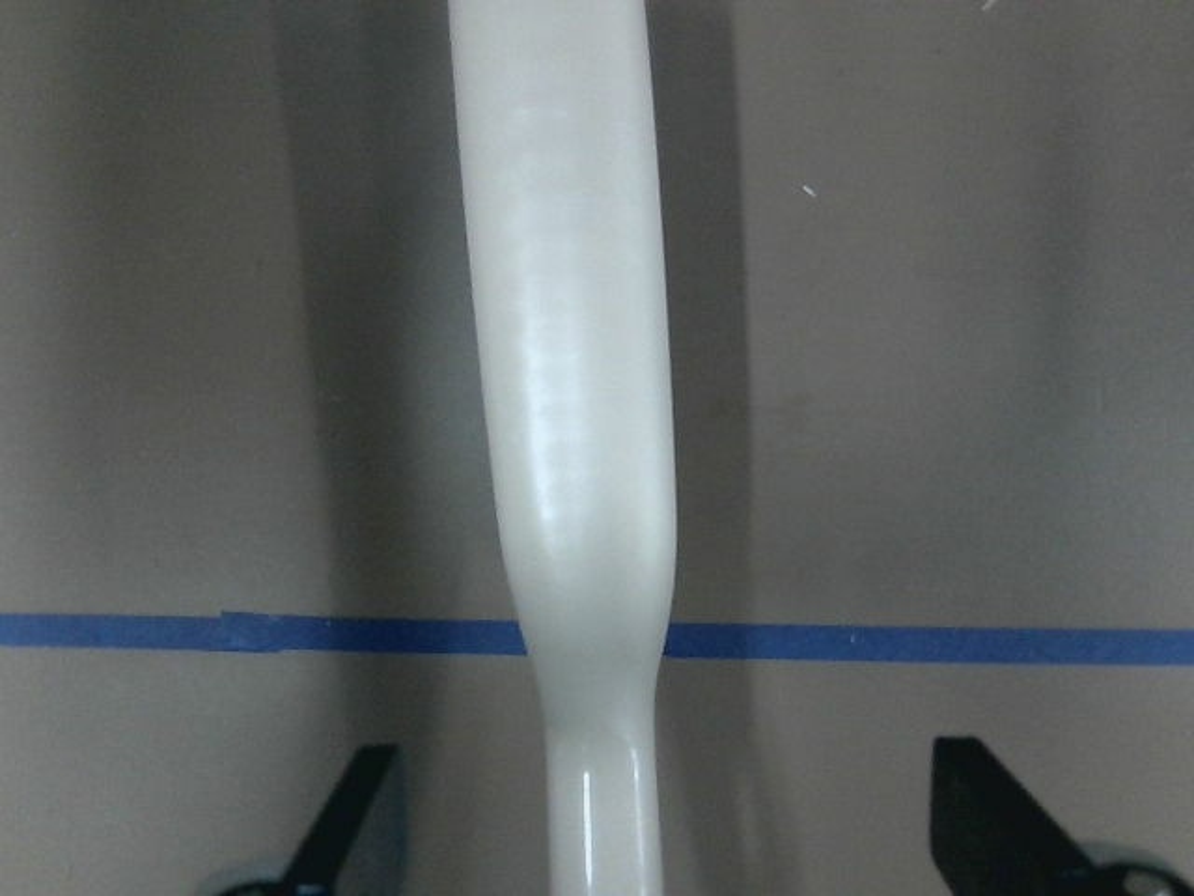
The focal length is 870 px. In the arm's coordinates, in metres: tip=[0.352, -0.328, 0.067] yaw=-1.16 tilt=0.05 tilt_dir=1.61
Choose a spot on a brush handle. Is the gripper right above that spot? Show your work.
Brush handle: at (553, 73)
Going straight down, the gripper lands at: (662, 712)
Error right in the image ≈ -0.018 m
Error up in the image ≈ 0.128 m
Image right, in the arm's axes = (cos(yaw), sin(yaw)) = (cos(-1.16), sin(-1.16)) = (0.399, -0.917)
Image up, in the arm's axes = (-sin(yaw), cos(yaw)) = (0.917, 0.399)
Move = error right × image right + error up × image up = -0.018 × (0.399, -0.917) + 0.128 × (0.917, 0.399) = (0.110, 0.068) m
Goal = tip + move = (0.352, -0.328) + (0.110, 0.068) = (0.462, -0.260) m
Distance to move = √(0.110² + 0.068²) = 0.129 m
Lined up (within 0.02 m)? 0.129 ≥ 0.02, so no
